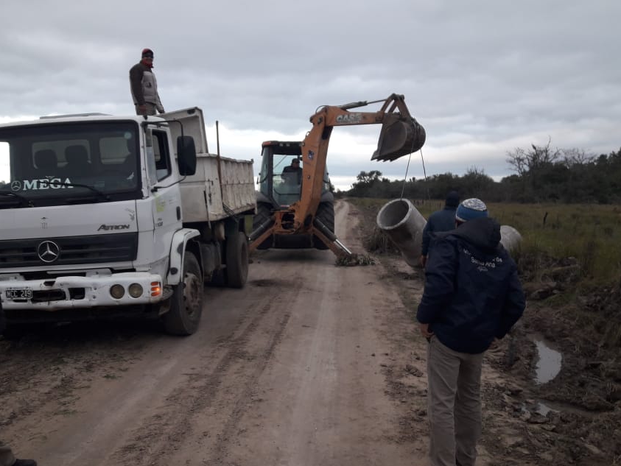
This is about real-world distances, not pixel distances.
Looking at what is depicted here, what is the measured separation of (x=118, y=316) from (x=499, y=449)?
3946mm

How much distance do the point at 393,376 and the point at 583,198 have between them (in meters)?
35.6

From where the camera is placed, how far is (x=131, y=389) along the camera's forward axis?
527cm

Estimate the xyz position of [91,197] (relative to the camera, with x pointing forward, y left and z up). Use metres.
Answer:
(5.85, 2.29, 0.37)

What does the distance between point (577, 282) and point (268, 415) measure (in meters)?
6.02

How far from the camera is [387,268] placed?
41.8ft

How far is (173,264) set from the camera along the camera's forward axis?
6.48m

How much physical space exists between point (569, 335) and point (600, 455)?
3.17m

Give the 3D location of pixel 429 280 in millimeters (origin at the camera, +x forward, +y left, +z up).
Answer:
(3651, -754, -301)

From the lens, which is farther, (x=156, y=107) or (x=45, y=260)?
(x=156, y=107)

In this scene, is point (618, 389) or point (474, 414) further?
point (618, 389)

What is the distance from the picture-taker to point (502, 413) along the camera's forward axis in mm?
4981

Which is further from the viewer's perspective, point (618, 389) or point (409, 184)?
point (409, 184)

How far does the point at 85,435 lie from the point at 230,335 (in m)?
2.94

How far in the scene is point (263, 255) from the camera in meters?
15.2

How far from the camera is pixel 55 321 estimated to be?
608 cm

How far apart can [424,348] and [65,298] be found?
13.3 feet

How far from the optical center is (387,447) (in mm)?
4283

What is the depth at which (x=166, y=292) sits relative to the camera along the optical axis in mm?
6342

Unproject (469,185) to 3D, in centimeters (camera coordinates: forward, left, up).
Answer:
(4287, -1184, 359)

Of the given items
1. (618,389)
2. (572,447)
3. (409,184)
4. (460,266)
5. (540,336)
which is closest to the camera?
(460,266)

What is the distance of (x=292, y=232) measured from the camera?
12627 mm

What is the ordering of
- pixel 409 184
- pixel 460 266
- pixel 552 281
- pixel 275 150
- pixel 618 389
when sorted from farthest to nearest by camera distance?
pixel 409 184
pixel 275 150
pixel 552 281
pixel 618 389
pixel 460 266
